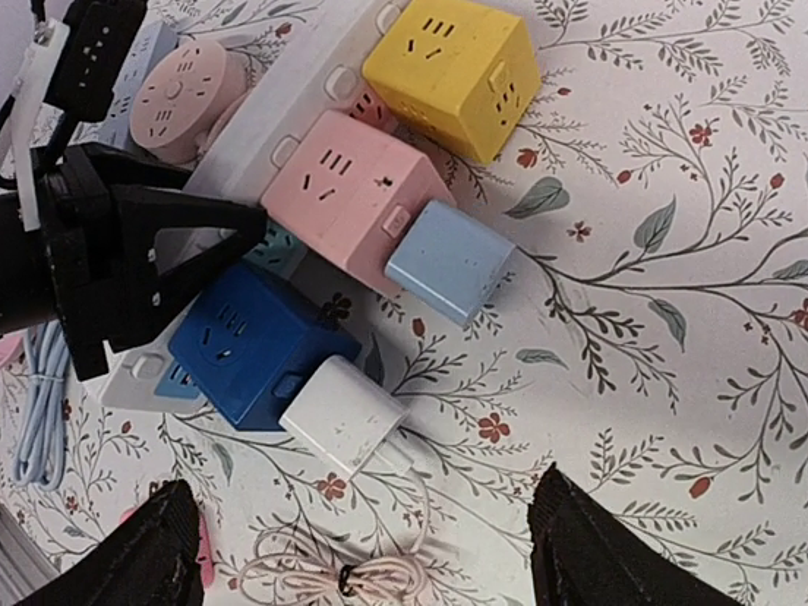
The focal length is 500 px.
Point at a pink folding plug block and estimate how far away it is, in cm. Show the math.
Location: (353, 188)
Edges: (323, 256), (398, 140)
Size in the image = √((398 − 323)² + (256 − 140)²) = 138 px
Actual size ≈ 5.8 cm
Depth = focal length × actual size ÷ size in the image = 500 × 5.8 ÷ 138 = 21.0 cm
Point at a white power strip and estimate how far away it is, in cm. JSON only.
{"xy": [315, 78], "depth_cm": 21.8}
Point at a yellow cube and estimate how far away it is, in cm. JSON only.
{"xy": [454, 65], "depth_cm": 20.9}
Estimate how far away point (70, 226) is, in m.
0.15
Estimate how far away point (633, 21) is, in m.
0.25
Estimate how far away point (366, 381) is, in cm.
21.1
